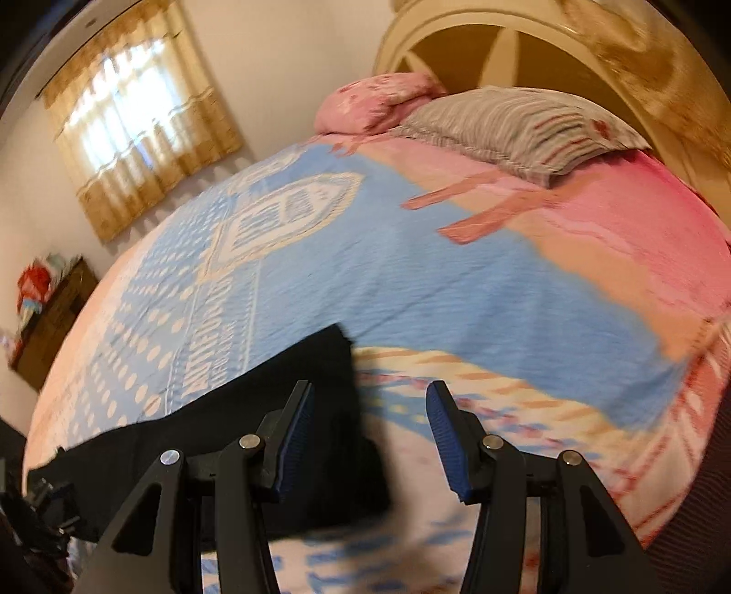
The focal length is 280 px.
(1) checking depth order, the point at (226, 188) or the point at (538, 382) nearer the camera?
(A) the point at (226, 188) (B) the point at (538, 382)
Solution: B
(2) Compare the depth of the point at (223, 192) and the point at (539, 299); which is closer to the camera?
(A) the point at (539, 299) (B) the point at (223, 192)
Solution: A
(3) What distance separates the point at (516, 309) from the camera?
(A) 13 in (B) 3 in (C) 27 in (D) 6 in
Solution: D
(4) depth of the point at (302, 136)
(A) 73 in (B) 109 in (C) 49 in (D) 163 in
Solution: A
